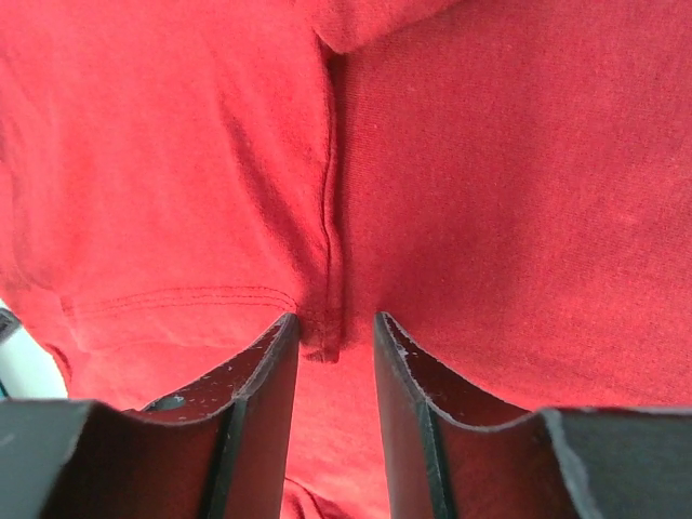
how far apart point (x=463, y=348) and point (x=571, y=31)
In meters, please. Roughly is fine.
0.09 m.
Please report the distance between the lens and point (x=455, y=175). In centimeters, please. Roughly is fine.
12 cm.
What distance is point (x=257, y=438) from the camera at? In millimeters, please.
76 mm.
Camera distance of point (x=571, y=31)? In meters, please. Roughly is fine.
0.09 m.
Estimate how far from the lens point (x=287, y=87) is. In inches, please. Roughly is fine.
5 in.
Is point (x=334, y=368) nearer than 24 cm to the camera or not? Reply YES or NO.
YES.
